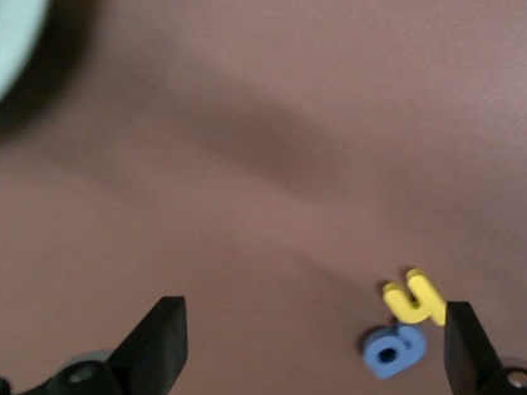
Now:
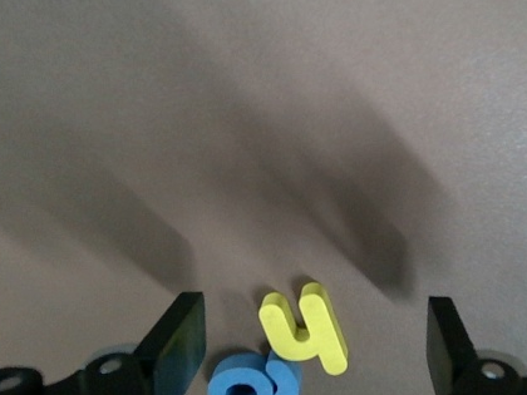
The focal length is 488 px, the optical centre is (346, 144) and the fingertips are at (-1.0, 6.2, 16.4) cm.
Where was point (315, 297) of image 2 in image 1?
[417, 278]
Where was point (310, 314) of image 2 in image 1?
[417, 289]
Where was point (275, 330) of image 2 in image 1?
[398, 306]
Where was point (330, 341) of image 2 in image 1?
[435, 303]
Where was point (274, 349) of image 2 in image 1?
[399, 319]
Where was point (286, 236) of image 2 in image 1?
[386, 239]
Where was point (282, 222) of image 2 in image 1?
[383, 234]
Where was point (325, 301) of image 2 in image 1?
[424, 279]
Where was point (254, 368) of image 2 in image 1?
[391, 335]
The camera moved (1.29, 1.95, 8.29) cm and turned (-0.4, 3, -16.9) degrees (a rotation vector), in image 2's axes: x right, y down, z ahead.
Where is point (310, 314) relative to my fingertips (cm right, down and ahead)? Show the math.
In image 1: (417, 289)
Lens distortion: small
Without the rotation = (417, 289) rotated by (0.4, -3, 16.9) degrees = (347, 295)
Shift in x = 347 - 310 = 37 px
Pixels from centre = 347 - 346 = 1 px
Depth = (focal length * move right - pixels from centre * move ahead) / shift = (488 * 1.29 - 1 * 8.29) / 37 = (629.52 - 8.29) / 37 = 621.23 / 37 = 16.8 cm
Right of the camera = (x - centre x) * depth / focal length = (310 - 346) * 16.8 / 488 = -1.2 cm
Down from the camera = (y - centre y) * depth / focal length = (314 - 144) * 16.8 / 488 = 5.9 cm
From the fingertips = (right, down, depth) - fingertips = (-1.2, 5.9, 16.8) - (-1.0, 6.2, 16.4) = (-0.2, -0.3, 0.4) cm
If I closed now, would that point be between the fingertips? yes
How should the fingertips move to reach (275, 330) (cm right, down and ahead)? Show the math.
In image 1: (398, 306)
Lens distortion: small
Without the rotation = (398, 306) rotated by (0.4, -3, 16.9) degrees = (324, 306)
Shift in x = 324 - 275 = 49 px
Pixels from centre = 324 - 346 = -22 px
Depth = (focal length * move right - pixels from centre * move ahead) / shift = (488 * 1.29 - (-22) * 8.29) / 49 = (629.52 - (-182.38)) / 49 = 811.9 / 49 = 16.6 cm
Right of the camera = (x - centre x) * depth / focal length = (275 - 346) * 16.6 / 488 = -2.4 cm
Down from the camera = (y - centre y) * depth / focal length = (330 - 144) * 16.6 / 488 = 6.3 cm
From the fingertips = (right, down, depth) - fingertips = (-2.4, 6.3, 16.6) - (-1.0, 6.2, 16.4) = (-1.4, 0.1, 0.2) cm
If I closed now, would that point be between the fingertips? yes
